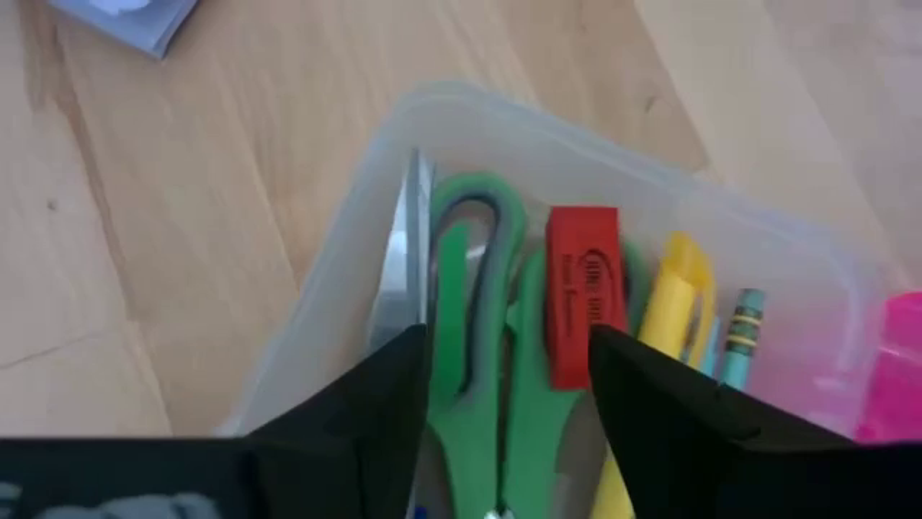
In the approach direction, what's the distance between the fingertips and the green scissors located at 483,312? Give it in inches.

0.8 inches along the approach axis.

